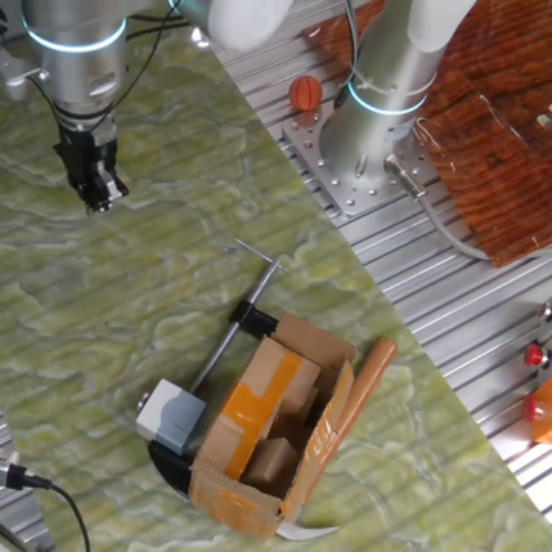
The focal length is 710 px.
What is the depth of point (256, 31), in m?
0.66
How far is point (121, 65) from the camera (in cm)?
74.6
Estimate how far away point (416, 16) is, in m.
0.90
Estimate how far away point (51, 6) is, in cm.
64.6
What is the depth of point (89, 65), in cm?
70.6
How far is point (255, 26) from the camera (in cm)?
65.4
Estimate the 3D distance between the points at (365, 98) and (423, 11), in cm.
20.0
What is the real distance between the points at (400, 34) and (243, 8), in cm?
40.3
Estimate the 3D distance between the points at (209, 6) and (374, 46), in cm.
43.9
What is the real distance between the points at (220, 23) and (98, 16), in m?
0.12
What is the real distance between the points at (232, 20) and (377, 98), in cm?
48.4
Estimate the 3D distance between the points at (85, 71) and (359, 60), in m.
0.49
